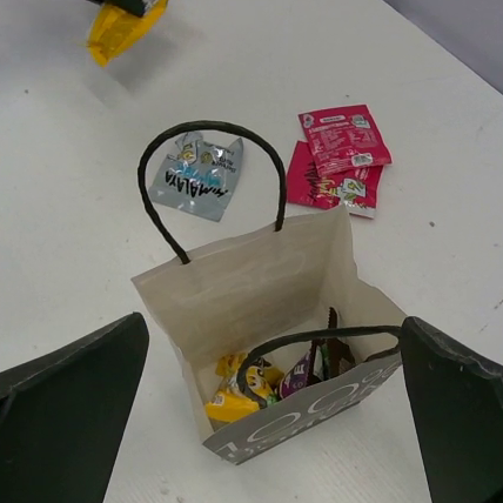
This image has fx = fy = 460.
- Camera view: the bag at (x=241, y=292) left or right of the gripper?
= left
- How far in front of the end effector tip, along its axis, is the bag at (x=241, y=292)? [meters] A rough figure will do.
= 0.11
